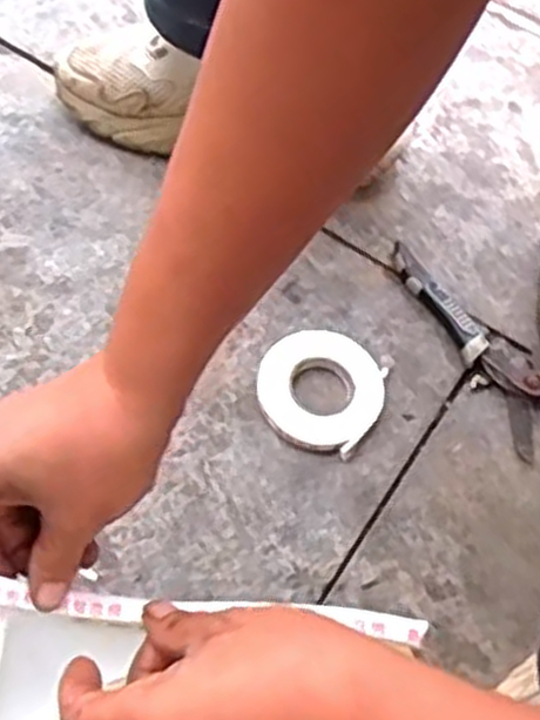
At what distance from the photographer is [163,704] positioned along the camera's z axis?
0.328 metres

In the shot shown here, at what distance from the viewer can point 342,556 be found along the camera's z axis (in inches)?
21.42

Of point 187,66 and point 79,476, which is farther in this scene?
point 187,66

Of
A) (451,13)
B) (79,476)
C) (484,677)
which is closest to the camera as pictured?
(451,13)

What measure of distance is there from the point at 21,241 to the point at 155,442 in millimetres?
327

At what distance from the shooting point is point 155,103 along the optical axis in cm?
64.4

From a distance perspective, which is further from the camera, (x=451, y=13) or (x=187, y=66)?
(x=187, y=66)

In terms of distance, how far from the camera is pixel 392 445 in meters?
0.581

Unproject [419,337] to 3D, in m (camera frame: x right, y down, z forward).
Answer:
(0.100, -0.016, 0.621)

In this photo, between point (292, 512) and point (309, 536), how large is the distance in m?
0.017

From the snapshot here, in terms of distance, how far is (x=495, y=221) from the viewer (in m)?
0.679

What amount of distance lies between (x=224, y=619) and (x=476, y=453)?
0.277 meters

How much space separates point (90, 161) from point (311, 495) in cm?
30.1

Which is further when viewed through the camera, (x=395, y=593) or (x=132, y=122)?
(x=132, y=122)

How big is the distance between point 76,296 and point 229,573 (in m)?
0.210

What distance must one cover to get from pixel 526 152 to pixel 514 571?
33.0 cm

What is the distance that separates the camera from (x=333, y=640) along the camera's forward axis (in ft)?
1.068

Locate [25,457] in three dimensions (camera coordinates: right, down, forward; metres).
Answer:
(-0.094, 0.037, 0.353)

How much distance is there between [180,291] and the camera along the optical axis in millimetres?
328

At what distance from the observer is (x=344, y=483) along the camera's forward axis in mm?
564

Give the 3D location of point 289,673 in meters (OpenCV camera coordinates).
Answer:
(0.006, 0.105, 0.323)

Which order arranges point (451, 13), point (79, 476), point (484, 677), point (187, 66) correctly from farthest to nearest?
point (187, 66) → point (484, 677) → point (79, 476) → point (451, 13)

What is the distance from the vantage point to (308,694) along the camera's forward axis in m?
0.319
